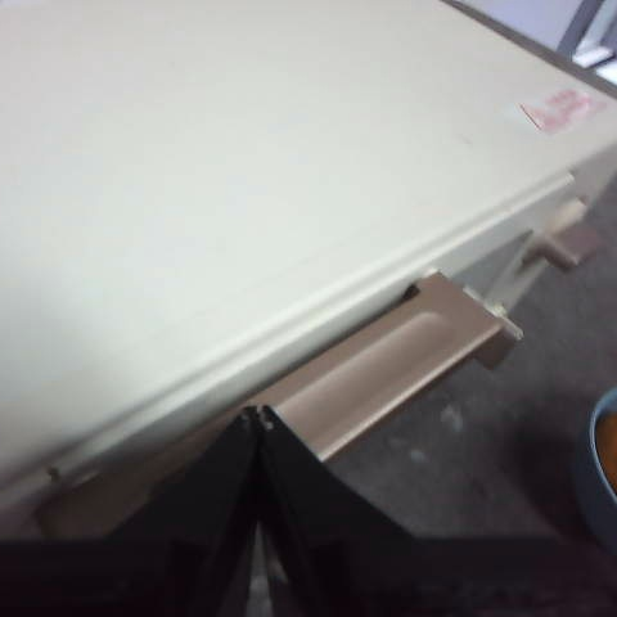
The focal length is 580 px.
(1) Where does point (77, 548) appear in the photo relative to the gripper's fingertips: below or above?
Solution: Below.
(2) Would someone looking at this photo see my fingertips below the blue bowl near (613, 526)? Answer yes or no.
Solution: No.
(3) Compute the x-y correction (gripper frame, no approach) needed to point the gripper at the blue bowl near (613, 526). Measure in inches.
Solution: Right: 7.5 inches and down: 5.8 inches.
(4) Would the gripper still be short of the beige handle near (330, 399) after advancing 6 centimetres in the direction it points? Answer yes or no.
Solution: No.
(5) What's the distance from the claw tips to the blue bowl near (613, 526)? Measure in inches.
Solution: 11.2 inches.
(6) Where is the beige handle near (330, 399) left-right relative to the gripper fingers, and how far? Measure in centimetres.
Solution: Right: 1.8 centimetres.
